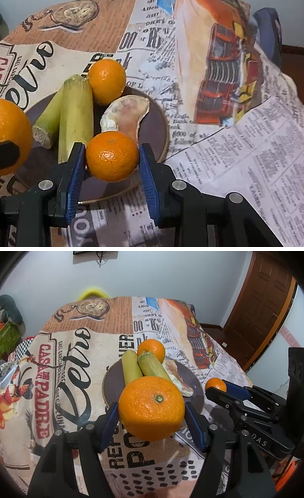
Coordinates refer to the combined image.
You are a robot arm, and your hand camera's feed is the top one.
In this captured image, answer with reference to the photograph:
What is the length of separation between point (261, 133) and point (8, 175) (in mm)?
315

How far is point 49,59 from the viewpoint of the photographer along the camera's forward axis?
1.054 feet

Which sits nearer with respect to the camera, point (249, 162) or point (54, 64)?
point (249, 162)

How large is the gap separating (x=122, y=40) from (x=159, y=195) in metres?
0.357

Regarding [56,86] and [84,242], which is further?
[56,86]

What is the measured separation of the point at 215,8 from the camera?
0.363m

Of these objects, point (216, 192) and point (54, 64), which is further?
point (54, 64)

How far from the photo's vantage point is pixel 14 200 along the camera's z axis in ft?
0.203

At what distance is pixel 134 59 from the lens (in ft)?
1.057

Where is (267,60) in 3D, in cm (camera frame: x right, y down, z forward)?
(23.3, -11.0, 31.3)

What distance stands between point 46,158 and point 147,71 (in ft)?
0.669

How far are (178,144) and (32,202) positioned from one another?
0.171 metres

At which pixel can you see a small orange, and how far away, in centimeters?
(112, 156), 10.5 centimeters

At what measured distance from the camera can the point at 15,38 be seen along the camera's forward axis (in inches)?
14.29

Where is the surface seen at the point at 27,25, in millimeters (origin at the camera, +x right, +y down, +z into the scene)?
(-316, -256, 377)

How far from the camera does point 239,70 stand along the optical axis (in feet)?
0.933

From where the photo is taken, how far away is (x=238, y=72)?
28.2cm

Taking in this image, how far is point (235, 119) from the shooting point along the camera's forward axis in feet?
0.757
